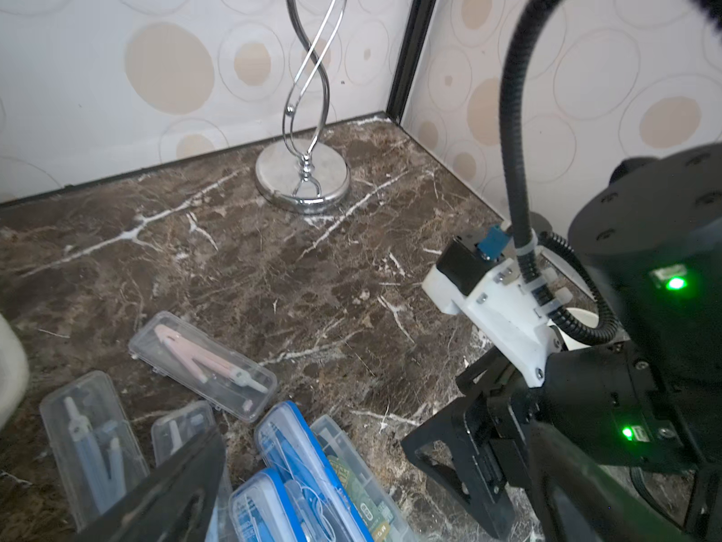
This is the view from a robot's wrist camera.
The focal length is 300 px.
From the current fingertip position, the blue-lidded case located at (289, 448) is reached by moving 6.9 centimeters left, 14.6 centimeters down and 9.8 centimeters forward.
